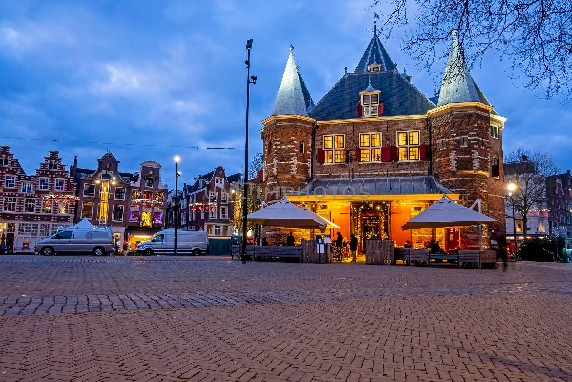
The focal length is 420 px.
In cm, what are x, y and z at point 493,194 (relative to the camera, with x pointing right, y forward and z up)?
(1342, 2691, -21)

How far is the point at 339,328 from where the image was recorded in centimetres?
525

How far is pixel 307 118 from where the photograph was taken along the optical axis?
28641 mm

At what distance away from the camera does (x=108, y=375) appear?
3361 mm

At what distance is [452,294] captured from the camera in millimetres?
9062

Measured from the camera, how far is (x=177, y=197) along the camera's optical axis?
232 ft

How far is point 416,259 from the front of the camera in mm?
18656

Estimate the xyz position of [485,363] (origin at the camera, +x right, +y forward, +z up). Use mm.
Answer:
(1889, 3951, -1630)

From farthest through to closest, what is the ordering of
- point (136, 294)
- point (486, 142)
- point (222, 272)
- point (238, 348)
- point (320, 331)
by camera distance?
point (486, 142) → point (222, 272) → point (136, 294) → point (320, 331) → point (238, 348)

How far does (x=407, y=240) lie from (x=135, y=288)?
19479 millimetres

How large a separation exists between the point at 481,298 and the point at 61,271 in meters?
11.0

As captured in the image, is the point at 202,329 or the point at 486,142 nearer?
the point at 202,329

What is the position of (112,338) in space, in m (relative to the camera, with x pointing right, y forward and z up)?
(-1.89, 4.53, -1.60)

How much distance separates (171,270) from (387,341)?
34.0 ft

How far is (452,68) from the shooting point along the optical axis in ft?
20.7

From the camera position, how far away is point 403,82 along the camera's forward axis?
97.4 ft

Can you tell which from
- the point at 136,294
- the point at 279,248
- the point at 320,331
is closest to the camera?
the point at 320,331

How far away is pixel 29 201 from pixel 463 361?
52.4 m

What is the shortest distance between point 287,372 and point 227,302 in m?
3.76

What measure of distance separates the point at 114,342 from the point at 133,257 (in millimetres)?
19984

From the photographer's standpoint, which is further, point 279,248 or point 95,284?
point 279,248

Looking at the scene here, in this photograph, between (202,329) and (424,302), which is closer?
(202,329)

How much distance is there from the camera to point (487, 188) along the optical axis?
86.3 feet
